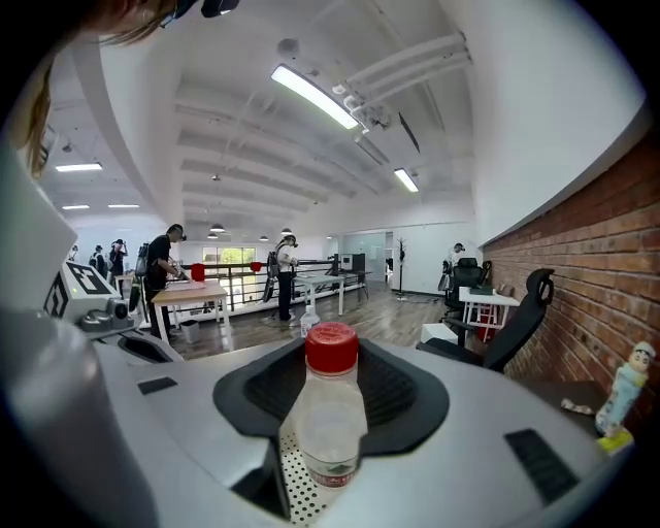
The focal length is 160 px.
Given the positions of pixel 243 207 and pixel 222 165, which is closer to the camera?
pixel 222 165

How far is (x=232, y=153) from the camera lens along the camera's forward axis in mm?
2761

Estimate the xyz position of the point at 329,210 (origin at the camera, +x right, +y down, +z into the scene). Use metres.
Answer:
(-0.117, -2.291, 6.623)

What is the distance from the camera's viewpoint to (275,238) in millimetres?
6435

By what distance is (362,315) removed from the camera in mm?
3014

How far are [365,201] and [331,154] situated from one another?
2.796 meters

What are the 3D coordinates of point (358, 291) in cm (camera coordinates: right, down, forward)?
(82.5, 88.8, 483.1)

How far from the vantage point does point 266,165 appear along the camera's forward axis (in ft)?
11.078

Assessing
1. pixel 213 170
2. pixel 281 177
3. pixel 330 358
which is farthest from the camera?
pixel 281 177

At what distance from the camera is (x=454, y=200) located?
11.526ft

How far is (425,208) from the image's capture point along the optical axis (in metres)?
4.127

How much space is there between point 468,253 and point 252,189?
7.091 m

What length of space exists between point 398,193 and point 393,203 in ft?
1.259

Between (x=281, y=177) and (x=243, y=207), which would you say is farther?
(x=243, y=207)

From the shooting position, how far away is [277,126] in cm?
216.1

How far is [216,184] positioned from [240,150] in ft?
7.376

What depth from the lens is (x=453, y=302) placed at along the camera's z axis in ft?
6.849
